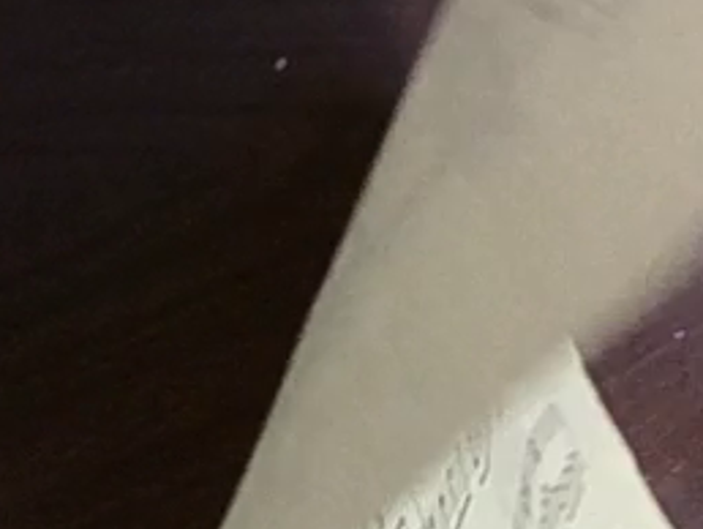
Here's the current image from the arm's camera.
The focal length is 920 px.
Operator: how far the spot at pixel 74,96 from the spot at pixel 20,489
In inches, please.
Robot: 3.5 inches
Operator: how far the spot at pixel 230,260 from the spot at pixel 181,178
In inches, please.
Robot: 0.9 inches
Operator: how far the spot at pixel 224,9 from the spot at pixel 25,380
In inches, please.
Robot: 4.2 inches
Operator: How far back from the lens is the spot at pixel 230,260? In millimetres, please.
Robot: 209 millimetres
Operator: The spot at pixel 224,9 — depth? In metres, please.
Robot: 0.227 metres
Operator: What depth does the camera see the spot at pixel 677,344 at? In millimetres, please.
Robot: 293 millimetres
